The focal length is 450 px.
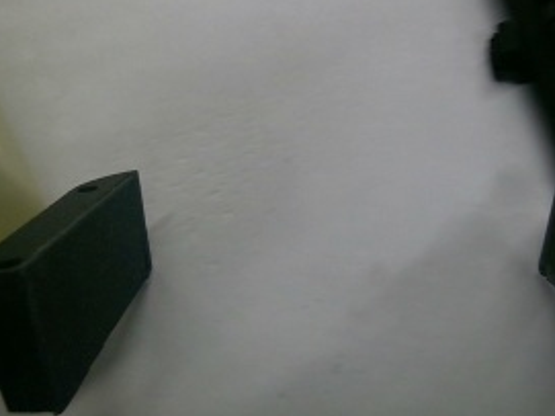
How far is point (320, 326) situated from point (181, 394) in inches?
1.23

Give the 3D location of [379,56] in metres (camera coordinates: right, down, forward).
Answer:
(0.029, -0.043, 0.124)

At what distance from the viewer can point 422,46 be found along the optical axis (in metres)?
0.125

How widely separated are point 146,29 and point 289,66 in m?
0.043

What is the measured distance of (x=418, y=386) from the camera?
0.090m

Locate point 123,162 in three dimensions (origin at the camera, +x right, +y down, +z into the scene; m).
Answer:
(-0.038, -0.011, 0.114)

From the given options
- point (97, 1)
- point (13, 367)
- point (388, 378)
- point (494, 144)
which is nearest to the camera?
point (13, 367)

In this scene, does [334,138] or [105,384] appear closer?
[105,384]

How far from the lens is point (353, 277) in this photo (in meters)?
0.099

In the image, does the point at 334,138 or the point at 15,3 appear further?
the point at 15,3

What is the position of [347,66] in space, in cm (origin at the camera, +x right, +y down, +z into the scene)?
(2.0, -4.0, 12.3)

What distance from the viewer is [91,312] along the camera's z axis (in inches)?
2.94

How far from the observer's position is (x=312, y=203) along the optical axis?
0.107 metres

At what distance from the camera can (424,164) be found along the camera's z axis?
110 mm

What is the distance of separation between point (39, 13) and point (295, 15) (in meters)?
0.074

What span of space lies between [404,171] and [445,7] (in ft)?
0.195

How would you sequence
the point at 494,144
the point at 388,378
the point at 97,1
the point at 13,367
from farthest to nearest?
the point at 97,1 → the point at 494,144 → the point at 388,378 → the point at 13,367

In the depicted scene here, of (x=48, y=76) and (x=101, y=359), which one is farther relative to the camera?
(x=48, y=76)

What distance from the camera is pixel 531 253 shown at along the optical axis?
9.9 centimetres

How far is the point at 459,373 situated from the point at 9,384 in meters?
0.080

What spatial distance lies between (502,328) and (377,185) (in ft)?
0.141

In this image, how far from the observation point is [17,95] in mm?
123

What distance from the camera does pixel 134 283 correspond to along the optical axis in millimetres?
90
